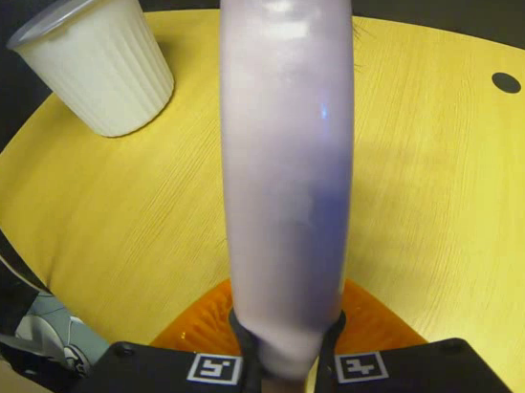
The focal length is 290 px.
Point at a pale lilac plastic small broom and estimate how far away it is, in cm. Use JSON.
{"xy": [287, 161], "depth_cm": 7.8}
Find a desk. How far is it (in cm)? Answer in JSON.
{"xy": [458, 207], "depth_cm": 22.0}
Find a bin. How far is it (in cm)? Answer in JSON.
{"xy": [96, 54], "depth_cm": 24.3}
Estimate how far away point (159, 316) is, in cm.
21.1
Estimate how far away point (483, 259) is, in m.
0.188
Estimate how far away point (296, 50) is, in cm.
7.3
